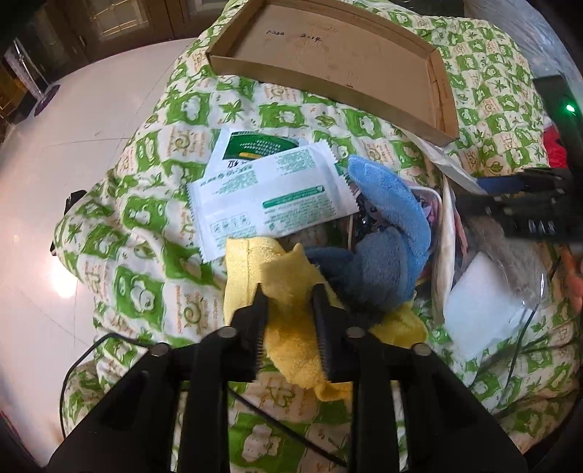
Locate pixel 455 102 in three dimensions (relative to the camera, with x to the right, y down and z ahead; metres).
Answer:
(0.277, -0.228, 0.241)

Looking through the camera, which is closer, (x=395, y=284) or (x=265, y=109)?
(x=395, y=284)

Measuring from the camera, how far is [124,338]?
155mm

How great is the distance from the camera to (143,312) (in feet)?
0.43

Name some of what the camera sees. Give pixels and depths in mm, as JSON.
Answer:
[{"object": "cardboard tray", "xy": [364, 54], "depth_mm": 221}, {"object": "yellow towel", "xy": [291, 327], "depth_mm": 113}]

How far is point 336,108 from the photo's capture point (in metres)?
0.21

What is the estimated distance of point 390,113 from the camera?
20.3 cm

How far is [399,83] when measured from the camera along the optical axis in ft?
0.74

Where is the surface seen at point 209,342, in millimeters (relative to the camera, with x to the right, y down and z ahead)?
(-28, 37, 71)

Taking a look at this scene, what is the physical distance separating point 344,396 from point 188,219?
0.556 feet

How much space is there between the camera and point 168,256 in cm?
14.6

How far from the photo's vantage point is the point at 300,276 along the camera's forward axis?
0.389 feet

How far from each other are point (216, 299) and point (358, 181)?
13.6cm

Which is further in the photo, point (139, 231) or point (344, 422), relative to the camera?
point (139, 231)

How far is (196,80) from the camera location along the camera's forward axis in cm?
19.4

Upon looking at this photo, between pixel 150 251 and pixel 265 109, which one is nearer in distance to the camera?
pixel 150 251

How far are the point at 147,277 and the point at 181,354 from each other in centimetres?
9.4

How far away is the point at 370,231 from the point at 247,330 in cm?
12.2
